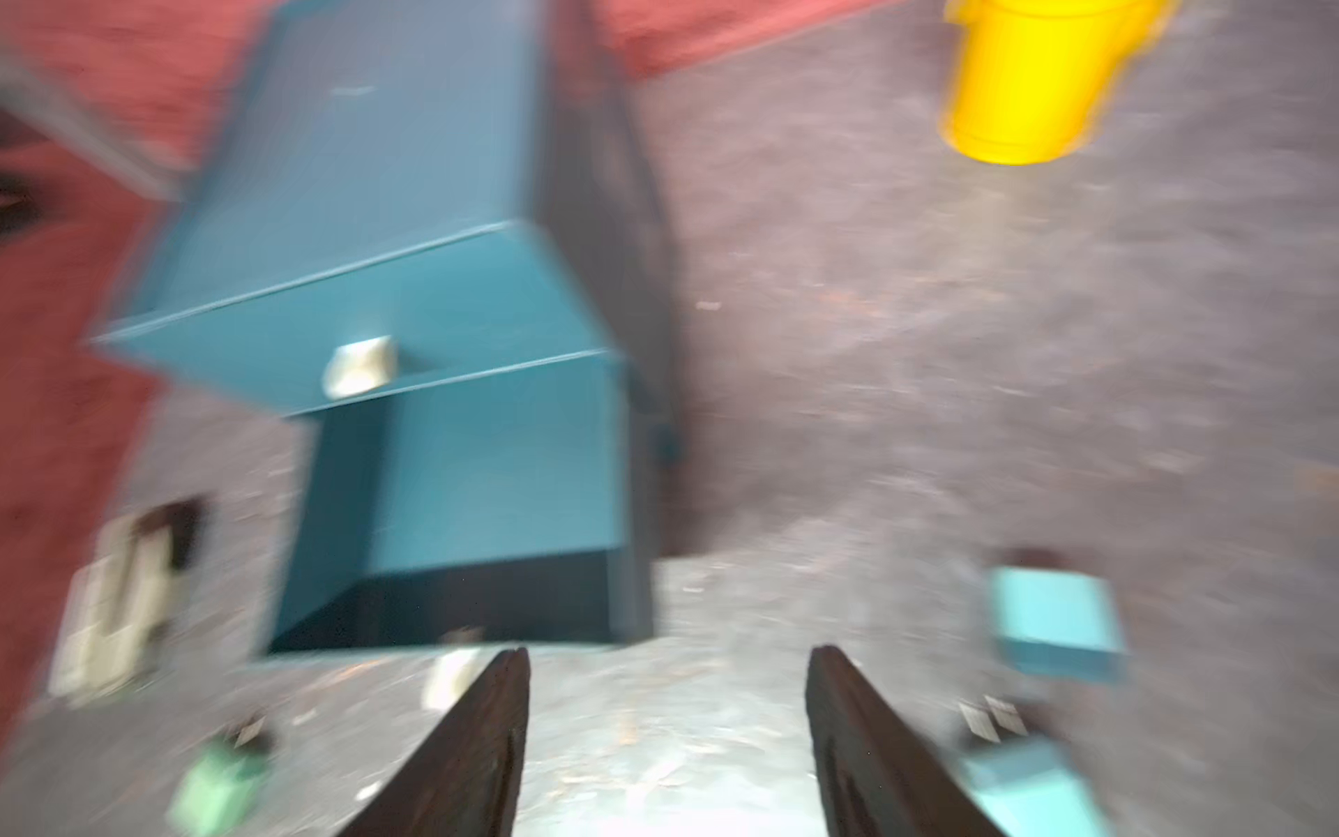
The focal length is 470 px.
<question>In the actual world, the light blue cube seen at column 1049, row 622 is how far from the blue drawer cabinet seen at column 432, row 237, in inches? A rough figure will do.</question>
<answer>Straight line: 12 in.</answer>
